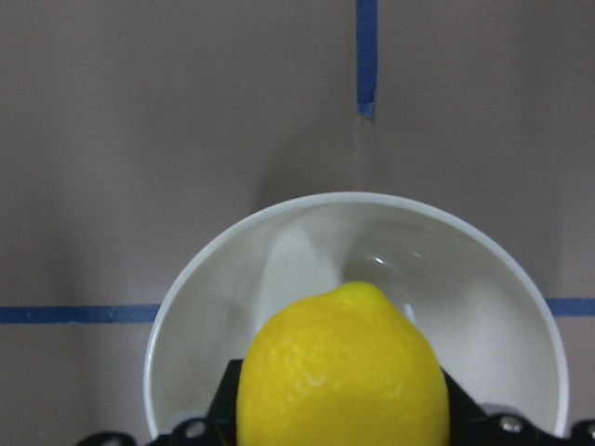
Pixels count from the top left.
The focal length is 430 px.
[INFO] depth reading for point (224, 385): 13.4cm
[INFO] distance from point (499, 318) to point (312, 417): 12.0cm
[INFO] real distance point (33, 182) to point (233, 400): 16.5cm
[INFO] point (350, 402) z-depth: 12.5cm
